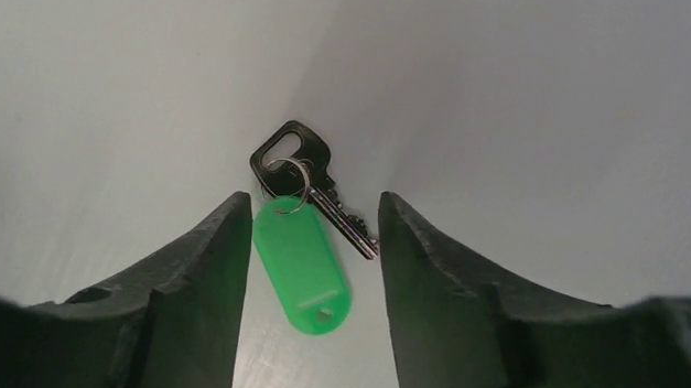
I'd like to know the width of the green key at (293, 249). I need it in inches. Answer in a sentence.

The real-world width of the green key at (293, 249) is close to 0.9 in.

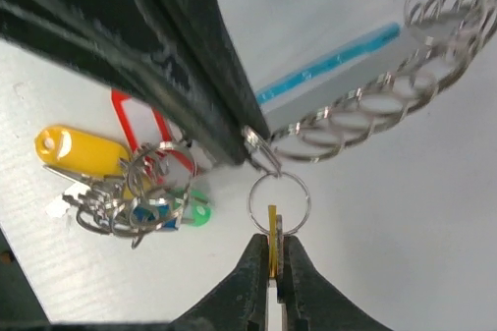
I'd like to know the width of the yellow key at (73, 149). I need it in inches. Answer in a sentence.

The real-world width of the yellow key at (73, 149) is close to 0.9 in.

